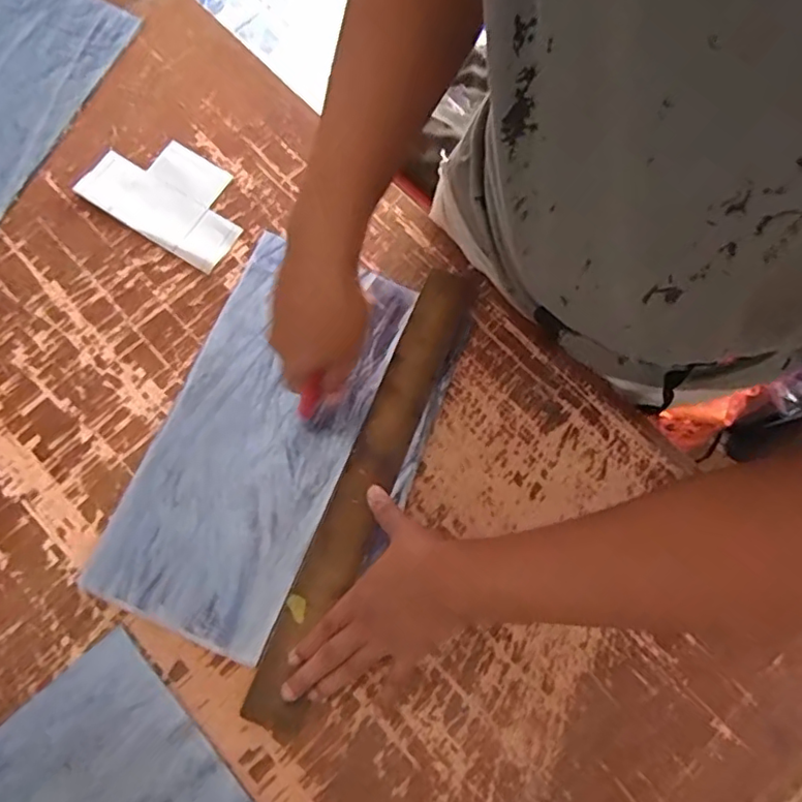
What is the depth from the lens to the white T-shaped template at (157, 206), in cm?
63.4
